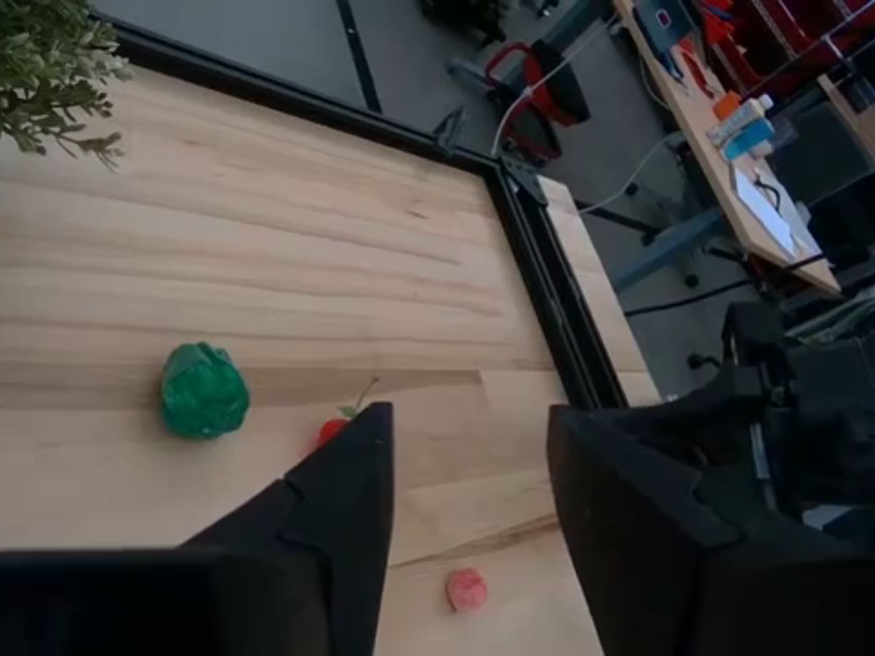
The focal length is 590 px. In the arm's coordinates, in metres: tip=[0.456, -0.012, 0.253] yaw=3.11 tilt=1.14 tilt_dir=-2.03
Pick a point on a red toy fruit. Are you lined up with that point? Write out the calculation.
Red toy fruit: at (463, 584)
Where the gripper would land if it went straight down: (63, 620)
Gap right in the image ≈ 0.232 m
Gap up in the image ≈ 0.047 m
Image right, in the arm's axes = (cos(yaw), sin(yaw)) = (cos(3.11), sin(3.11)) = (-1.000, 0.032)
Image up, in the arm's axes = (-sin(yaw), cos(yaw)) = (-0.032, -1.000)
Move = gap right × image right + gap up × image up = 0.232 × (-1.000, 0.032) + 0.047 × (-0.032, -1.000) = (-0.234, -0.040) m
Goal = tip + move = (0.456, -0.012) + (-0.234, -0.040) = (0.222, -0.052) m
Distance to move = √((-0.234)² + (-0.040)²) = 0.237 m
Lined up (within 0.02 m)? 0.237 ≥ 0.02, so no
